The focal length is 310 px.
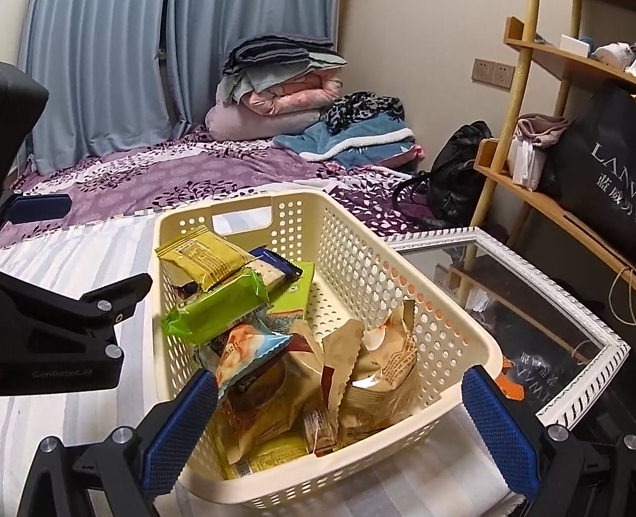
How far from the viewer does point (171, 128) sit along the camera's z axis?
1362mm

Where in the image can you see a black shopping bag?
(628,178)

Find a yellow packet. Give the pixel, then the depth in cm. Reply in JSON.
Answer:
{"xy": [202, 258], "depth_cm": 21.9}

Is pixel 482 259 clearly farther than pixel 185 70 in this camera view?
No

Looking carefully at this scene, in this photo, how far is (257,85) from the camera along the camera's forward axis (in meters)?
1.184

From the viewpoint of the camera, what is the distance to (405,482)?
17.6cm

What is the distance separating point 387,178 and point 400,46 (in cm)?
68.3

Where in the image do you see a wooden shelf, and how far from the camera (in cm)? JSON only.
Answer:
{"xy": [589, 232], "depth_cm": 38.0}

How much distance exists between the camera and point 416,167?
1208 millimetres

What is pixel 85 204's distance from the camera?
78.9cm

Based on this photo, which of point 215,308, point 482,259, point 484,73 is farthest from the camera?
point 484,73

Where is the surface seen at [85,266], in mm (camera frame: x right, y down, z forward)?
(-385, 4, 396)

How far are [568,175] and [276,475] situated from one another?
64.7cm

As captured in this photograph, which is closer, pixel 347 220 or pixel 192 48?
pixel 347 220

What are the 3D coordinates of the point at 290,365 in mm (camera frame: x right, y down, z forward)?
(-18, 68, 187)

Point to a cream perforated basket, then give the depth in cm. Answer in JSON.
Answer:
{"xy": [370, 273], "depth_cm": 27.5}

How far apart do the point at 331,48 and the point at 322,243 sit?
4.225 feet

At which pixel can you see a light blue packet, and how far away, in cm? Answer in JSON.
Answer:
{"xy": [247, 347], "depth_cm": 16.6}

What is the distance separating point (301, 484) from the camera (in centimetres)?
9.9

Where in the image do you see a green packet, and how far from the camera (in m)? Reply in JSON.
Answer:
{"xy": [222, 310], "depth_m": 0.179}

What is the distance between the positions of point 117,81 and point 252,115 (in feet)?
2.570

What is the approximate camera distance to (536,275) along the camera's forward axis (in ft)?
1.446

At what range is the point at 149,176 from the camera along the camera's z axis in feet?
3.205
